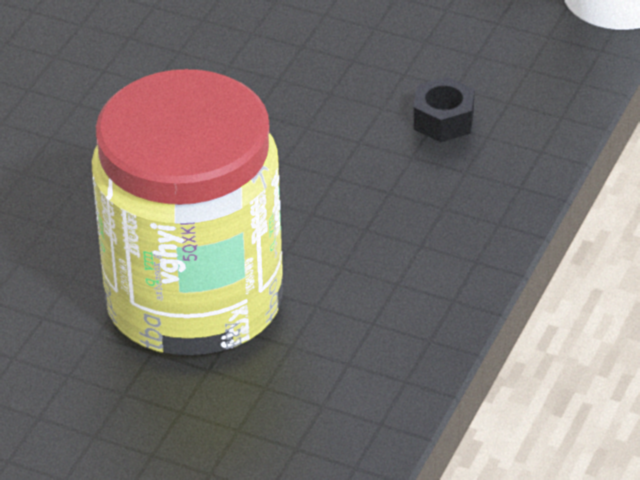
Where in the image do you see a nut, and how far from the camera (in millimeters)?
[443,119], 1223 millimeters

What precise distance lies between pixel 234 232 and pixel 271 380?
71 millimetres

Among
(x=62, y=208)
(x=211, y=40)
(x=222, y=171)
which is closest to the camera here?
(x=222, y=171)

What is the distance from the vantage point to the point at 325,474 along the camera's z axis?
109.0 cm

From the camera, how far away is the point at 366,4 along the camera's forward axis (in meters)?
1.305

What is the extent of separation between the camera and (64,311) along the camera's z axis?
1.159 metres

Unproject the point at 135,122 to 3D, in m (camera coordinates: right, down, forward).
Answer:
(-0.072, -0.046, 1.095)

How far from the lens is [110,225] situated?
110.2cm

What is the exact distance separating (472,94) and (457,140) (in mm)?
22

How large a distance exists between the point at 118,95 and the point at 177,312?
8.9cm

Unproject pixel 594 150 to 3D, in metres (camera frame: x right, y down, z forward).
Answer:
(0.120, -0.039, 1.227)

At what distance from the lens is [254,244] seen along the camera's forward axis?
43.53 inches

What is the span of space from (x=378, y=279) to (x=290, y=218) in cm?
5.3

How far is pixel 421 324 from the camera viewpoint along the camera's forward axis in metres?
1.150

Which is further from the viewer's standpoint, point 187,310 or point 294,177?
point 294,177

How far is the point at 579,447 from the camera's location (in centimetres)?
222.2

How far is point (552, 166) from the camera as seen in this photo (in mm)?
1219

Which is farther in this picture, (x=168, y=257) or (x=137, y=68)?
(x=137, y=68)
